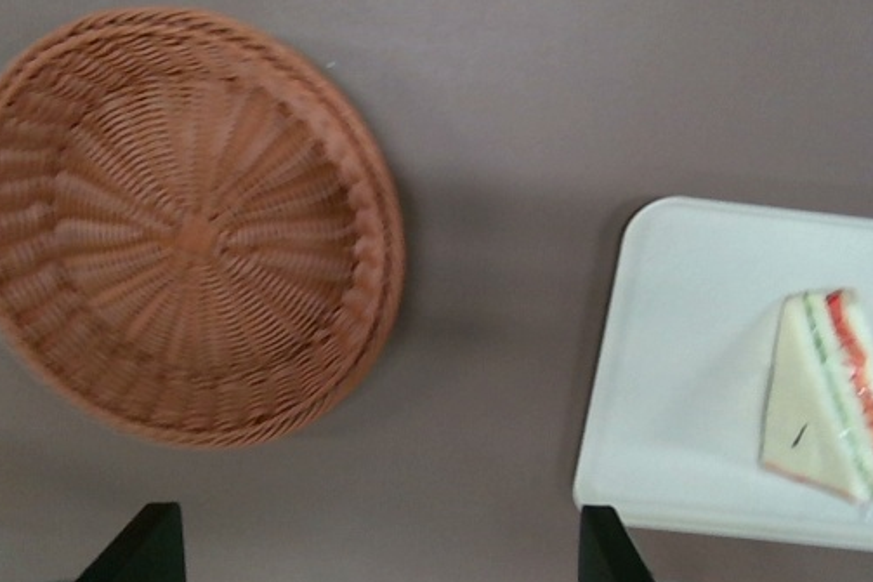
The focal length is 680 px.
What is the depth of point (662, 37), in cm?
44.0
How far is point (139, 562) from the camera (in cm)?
12.6
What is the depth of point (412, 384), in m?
0.522
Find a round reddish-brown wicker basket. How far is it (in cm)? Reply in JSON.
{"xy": [179, 218], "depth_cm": 47.0}
